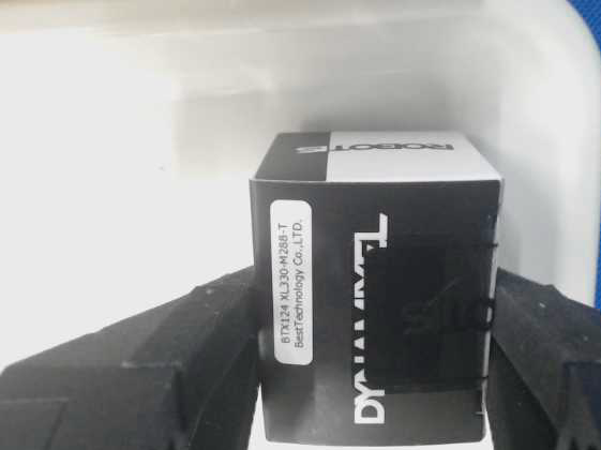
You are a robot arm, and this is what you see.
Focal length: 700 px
measured depth of the box near 375,224 (centimetres): 12.7
the box near 375,224 real width (centimetres): 4.4
the box near 375,224 tip-to-tip length (centimetres): 7.0
